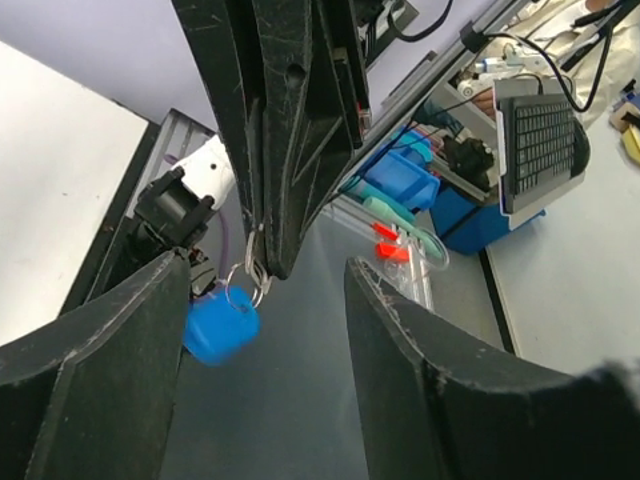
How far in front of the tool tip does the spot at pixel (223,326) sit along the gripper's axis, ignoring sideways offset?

0.006 metres in the pointing direction.

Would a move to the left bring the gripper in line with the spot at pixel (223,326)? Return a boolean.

True

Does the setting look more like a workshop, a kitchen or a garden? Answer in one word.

Workshop

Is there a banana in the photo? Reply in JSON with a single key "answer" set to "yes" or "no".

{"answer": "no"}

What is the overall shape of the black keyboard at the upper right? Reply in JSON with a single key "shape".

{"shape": "rectangular"}

